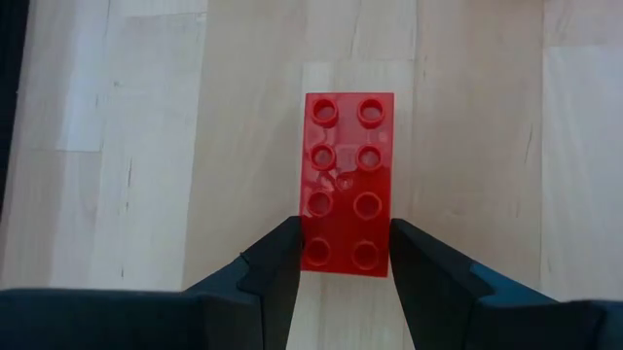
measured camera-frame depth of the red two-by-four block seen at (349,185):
10 centimetres
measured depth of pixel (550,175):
11 centimetres
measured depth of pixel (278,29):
13 centimetres
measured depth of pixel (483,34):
11 centimetres
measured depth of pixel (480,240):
11 centimetres
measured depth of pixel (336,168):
10 centimetres
